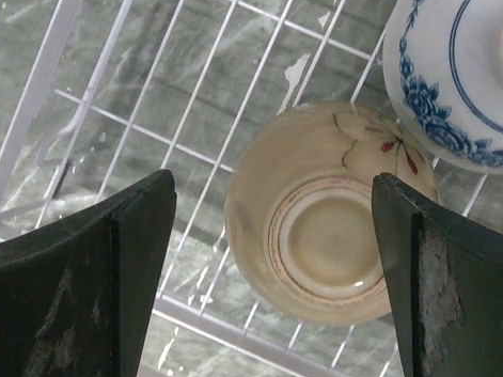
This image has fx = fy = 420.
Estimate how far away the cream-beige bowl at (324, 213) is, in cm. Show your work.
Actual size ~ 9.5 cm
Edges: (282, 310), (368, 108)
Apparent size = sqrt((368 - 282)**2 + (310 - 108)**2) = 220 px
Depth = focal length * actual size / apparent size = 420 * 9.5 / 220 = 18.1 cm
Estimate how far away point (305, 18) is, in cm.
26.5
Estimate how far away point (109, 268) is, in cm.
9.6
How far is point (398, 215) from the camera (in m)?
0.112
